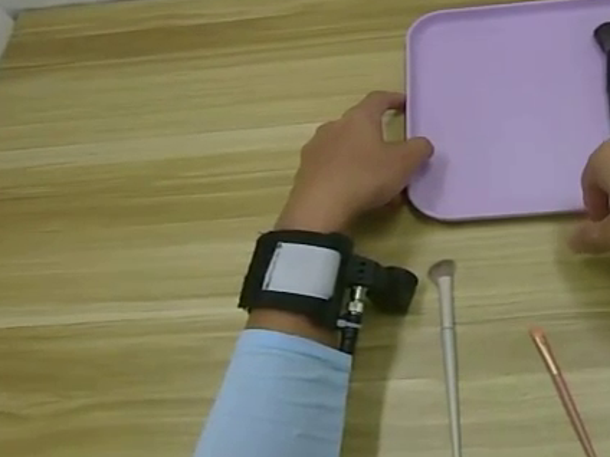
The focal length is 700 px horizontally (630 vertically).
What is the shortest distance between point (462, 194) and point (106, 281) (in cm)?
26.7

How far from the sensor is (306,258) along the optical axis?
40.9cm

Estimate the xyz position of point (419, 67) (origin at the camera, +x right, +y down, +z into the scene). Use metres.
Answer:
(0.092, -0.145, 0.558)

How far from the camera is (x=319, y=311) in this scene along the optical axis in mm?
420

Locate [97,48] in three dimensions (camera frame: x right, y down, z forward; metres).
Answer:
(-0.185, -0.184, 0.686)

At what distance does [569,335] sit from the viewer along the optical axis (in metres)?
0.436

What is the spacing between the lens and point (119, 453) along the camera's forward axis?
48.6 centimetres

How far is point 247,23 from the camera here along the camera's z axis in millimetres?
655

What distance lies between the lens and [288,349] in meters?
0.413

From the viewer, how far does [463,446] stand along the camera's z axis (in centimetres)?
42.9

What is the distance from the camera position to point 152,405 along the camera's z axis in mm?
499

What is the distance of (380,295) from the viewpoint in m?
0.451

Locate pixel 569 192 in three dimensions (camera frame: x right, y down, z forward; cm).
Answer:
(18.5, -2.7, 47.2)
